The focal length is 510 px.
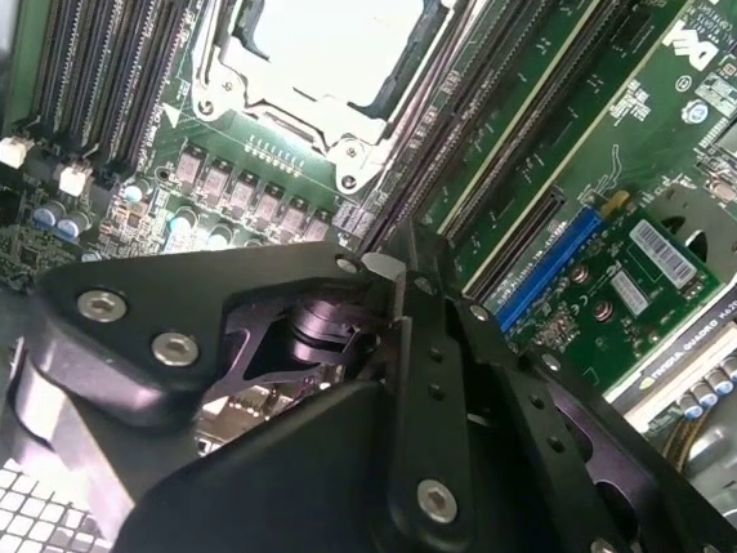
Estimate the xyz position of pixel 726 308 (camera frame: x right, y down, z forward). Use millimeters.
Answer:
(96, 9, 133)

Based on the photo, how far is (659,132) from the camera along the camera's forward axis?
17.7 cm

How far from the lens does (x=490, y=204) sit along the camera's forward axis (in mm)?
189

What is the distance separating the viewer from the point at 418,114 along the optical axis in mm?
176

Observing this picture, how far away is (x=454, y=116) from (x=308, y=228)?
6.8 cm

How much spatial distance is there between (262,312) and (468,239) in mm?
118

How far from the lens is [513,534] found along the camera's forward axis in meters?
0.072

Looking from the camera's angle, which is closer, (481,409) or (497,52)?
(481,409)

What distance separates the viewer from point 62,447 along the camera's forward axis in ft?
0.237

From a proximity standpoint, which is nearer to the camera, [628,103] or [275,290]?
[275,290]

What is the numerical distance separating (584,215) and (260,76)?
0.418ft

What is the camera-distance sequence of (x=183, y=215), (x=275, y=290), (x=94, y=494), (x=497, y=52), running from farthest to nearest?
(x=183, y=215)
(x=497, y=52)
(x=275, y=290)
(x=94, y=494)

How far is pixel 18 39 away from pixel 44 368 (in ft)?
0.498

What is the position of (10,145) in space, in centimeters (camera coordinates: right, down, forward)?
(-11.9, -4.4, 17.2)

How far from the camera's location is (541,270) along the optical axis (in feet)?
0.668

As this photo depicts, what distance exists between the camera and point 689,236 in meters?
0.148

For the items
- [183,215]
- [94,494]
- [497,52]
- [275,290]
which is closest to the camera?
[94,494]

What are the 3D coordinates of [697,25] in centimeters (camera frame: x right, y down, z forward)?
(10.6, -8.1, 15.9)

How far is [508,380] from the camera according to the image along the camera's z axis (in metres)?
0.100

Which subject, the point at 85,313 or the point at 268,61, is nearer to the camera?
the point at 85,313

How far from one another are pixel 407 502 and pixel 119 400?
4.0 centimetres

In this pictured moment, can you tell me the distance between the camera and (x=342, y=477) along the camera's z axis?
0.230 feet

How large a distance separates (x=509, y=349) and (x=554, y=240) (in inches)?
3.76
